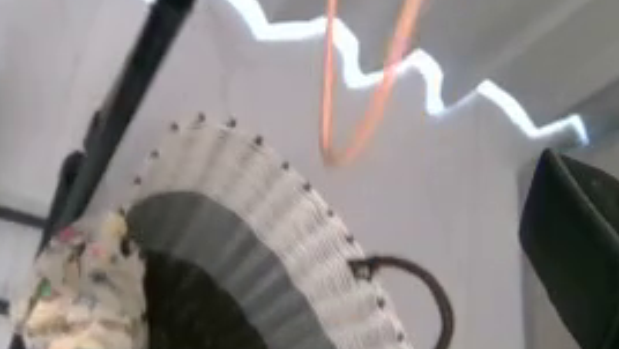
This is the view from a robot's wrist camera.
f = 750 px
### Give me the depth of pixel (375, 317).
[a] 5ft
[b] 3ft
b

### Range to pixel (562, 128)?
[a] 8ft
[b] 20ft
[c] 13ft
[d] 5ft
d

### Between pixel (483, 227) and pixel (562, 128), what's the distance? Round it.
1ft

